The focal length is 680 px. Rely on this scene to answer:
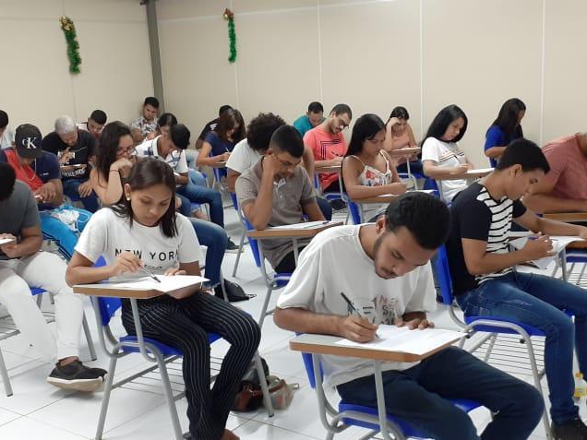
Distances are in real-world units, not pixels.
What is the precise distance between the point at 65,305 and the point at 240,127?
343 centimetres

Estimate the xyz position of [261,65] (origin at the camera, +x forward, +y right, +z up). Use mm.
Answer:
(8970, -419, 2034)

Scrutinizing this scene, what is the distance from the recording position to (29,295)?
3.45 meters

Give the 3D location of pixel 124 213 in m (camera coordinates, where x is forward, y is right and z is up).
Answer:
(2.87, -0.71, 0.03)

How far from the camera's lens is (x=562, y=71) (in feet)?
22.0

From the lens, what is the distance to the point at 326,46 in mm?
8361

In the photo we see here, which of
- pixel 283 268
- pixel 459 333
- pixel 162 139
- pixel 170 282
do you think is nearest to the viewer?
pixel 459 333

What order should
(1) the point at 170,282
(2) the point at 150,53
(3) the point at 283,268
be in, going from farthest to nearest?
(2) the point at 150,53, (3) the point at 283,268, (1) the point at 170,282

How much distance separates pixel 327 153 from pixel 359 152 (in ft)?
7.01

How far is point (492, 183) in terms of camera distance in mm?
2682

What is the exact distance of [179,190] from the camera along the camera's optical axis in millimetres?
6172

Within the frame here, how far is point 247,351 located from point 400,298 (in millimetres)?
823

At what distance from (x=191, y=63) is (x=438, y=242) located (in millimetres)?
8403

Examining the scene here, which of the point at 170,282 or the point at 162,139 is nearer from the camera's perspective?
the point at 170,282

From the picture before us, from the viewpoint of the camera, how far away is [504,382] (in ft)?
6.59

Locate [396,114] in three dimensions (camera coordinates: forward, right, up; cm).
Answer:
(741, 113, 115)

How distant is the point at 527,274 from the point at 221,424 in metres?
1.39

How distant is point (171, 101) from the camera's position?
10.1 metres

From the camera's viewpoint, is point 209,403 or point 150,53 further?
point 150,53

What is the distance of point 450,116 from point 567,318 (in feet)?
9.51

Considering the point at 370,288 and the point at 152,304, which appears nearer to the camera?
the point at 370,288

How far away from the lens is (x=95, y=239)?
2796mm

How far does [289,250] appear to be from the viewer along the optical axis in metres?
3.71
